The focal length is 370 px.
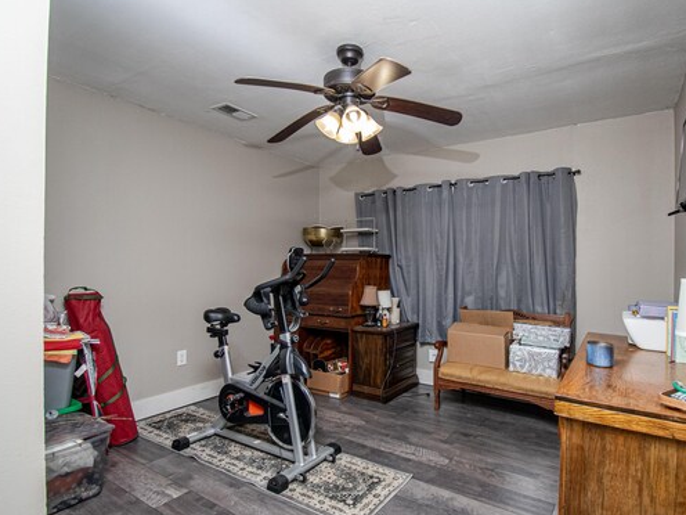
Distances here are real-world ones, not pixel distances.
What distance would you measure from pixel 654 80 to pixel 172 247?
3837 mm

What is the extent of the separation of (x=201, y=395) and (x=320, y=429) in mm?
1289

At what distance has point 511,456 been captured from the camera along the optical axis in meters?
2.29

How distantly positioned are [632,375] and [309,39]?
7.40ft

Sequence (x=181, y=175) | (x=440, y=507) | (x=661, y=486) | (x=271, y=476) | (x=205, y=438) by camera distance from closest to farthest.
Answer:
1. (x=661, y=486)
2. (x=440, y=507)
3. (x=271, y=476)
4. (x=205, y=438)
5. (x=181, y=175)

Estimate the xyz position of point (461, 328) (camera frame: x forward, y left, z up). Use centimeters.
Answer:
(320, -105, -63)

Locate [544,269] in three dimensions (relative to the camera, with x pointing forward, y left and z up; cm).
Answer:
(319, -181, -11)

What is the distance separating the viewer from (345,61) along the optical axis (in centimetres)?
218

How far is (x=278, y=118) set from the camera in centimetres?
329

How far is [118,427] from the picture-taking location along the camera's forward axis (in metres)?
2.65

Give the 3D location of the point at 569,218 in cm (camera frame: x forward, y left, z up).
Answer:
(309, -198, 34)

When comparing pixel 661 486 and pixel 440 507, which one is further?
pixel 440 507

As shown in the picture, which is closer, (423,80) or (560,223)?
(423,80)

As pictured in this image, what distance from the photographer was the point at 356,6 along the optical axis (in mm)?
1829

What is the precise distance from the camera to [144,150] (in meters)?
3.24

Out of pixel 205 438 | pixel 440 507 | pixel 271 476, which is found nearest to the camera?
pixel 440 507

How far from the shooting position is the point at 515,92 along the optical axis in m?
2.62

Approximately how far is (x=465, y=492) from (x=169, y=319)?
2.65 m

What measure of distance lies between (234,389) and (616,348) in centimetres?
239

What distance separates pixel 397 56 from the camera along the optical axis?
2235mm

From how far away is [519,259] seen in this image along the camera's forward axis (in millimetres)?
3341

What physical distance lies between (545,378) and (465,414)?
0.72 metres

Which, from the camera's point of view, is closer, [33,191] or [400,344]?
[33,191]
